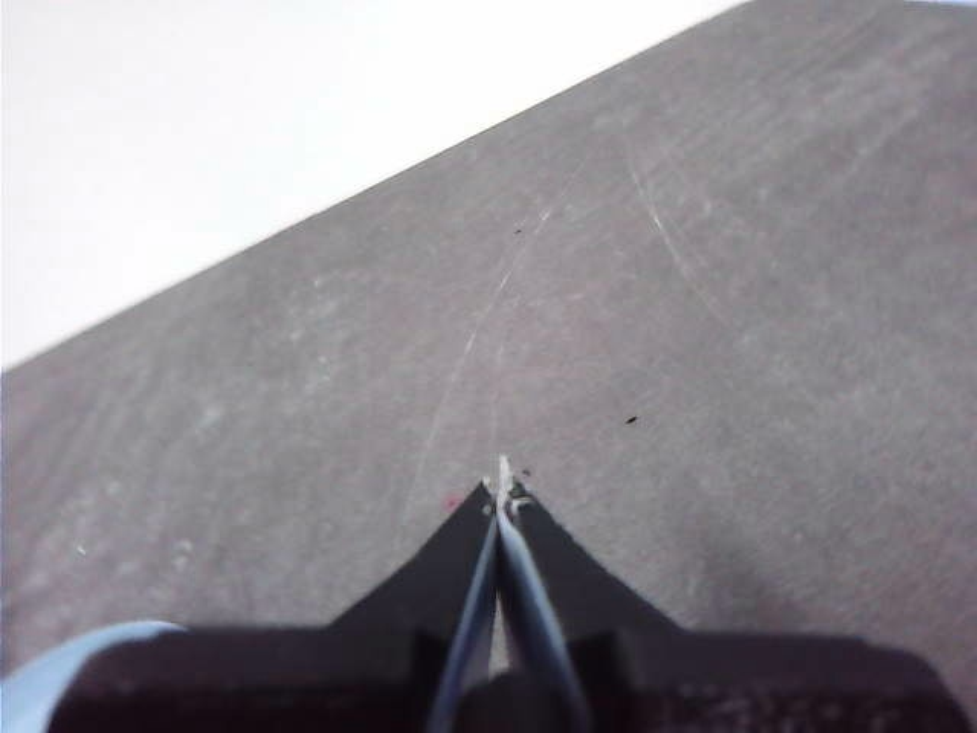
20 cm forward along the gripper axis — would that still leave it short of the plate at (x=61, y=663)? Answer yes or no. No
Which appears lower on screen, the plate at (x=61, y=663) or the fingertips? The plate at (x=61, y=663)
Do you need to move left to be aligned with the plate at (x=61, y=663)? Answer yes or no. Yes
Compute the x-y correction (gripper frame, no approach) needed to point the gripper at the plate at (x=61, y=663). 19.0 cm to the left / 15.7 cm down
